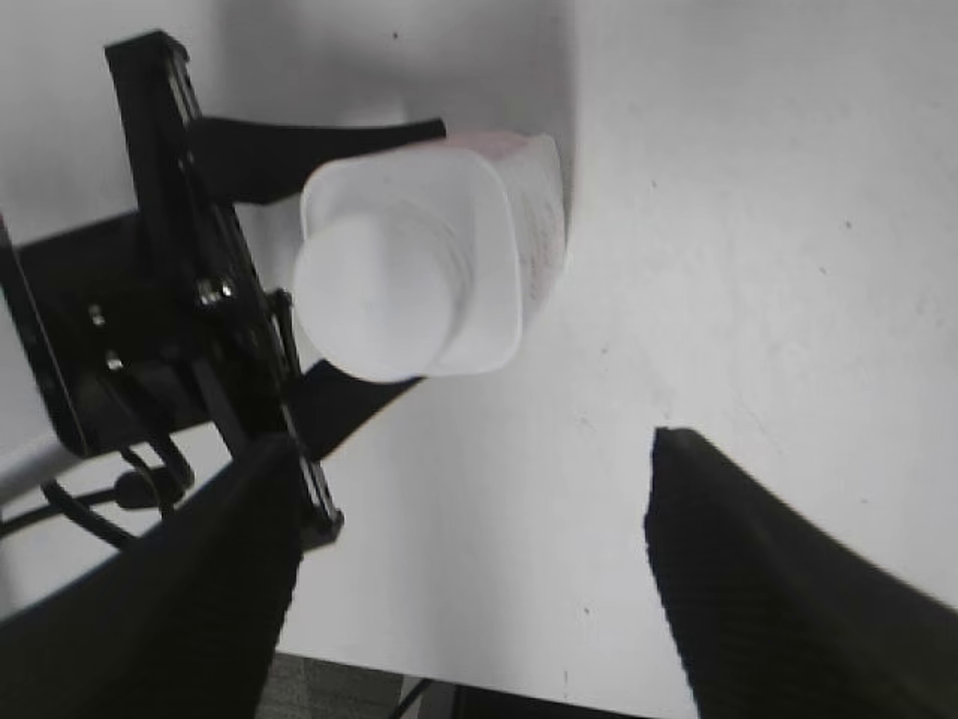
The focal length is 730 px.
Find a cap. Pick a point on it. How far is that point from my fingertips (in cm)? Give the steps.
Where the fingertips would meet: pixel (475, 486), depth ≈ 12.1 cm
Cap: pixel (376, 300), depth ≈ 15.8 cm
Forward = object depth - fingertip depth = 15.8 - 12.1 = 3.7 cm
Right of the fingertips ≈ -2.2 cm
Down from the fingertips ≈ -3.2 cm
Total distance = sqrt(forward^2 + right^2 + down^2) = sqrt(3.7^2 + (-2.2)^2 + (-3.2)^2) = 5.4 cm
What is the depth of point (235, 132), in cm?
20.1
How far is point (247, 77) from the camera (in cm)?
28.3
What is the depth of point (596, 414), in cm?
28.7
